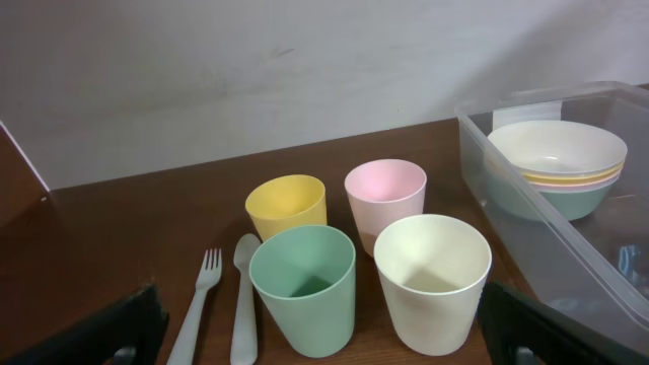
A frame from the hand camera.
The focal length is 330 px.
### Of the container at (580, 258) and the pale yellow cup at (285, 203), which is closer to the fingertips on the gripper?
the container

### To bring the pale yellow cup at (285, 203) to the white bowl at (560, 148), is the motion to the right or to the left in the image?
right

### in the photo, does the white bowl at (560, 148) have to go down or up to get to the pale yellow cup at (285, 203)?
down

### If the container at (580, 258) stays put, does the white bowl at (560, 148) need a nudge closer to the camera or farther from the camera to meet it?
closer

